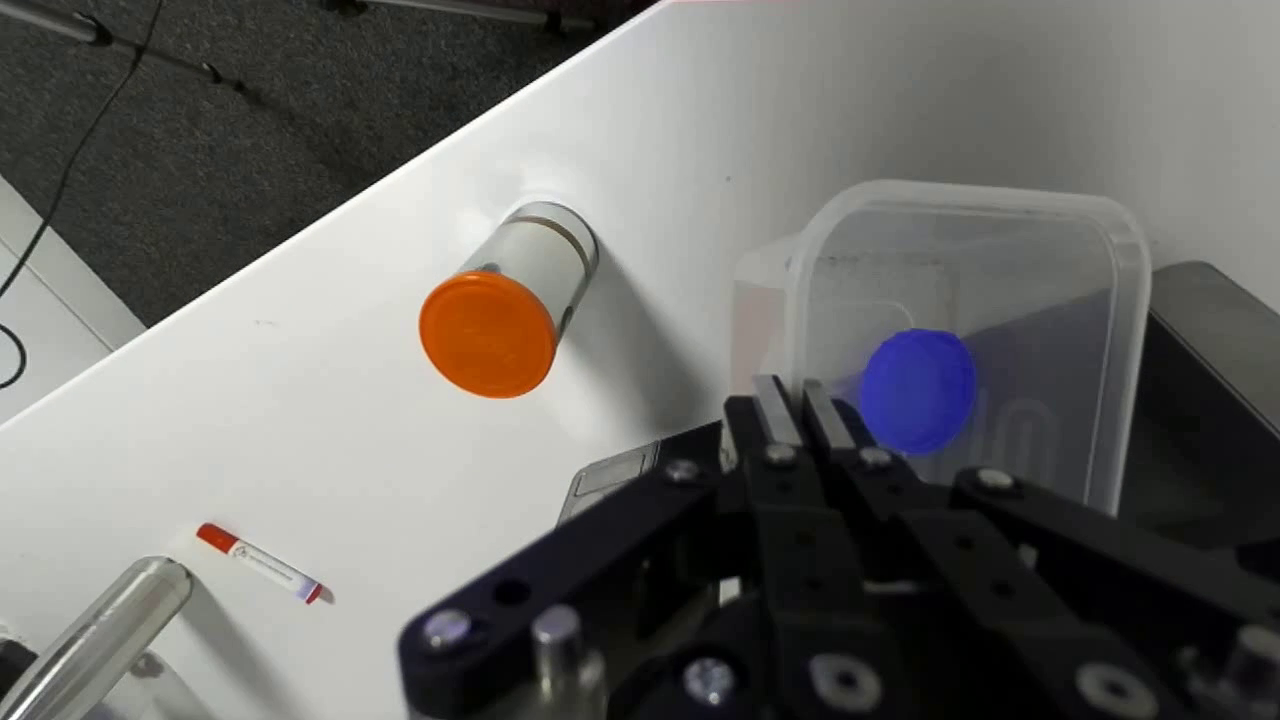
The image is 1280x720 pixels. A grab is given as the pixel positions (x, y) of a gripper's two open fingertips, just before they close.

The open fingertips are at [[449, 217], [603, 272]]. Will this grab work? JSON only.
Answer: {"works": false, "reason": "slips"}

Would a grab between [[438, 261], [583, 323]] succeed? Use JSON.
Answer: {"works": true}

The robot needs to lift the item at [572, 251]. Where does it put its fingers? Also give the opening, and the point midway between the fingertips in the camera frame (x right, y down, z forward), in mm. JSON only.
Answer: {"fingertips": [[438, 269], [566, 362]], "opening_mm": 90, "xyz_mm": [-73, -24, 398]}

